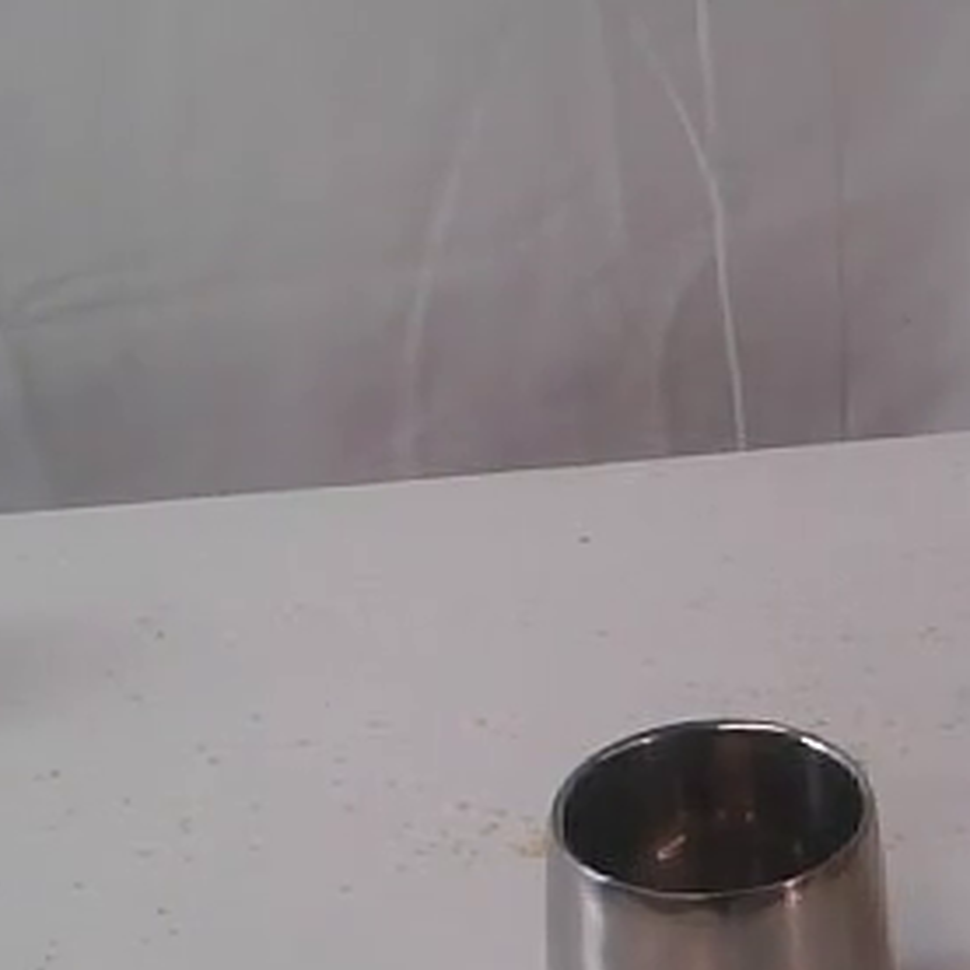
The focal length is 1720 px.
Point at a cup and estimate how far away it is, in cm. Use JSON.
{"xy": [712, 845], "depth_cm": 38.6}
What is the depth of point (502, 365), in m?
0.77
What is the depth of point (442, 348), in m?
0.77
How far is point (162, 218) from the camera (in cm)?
73.6
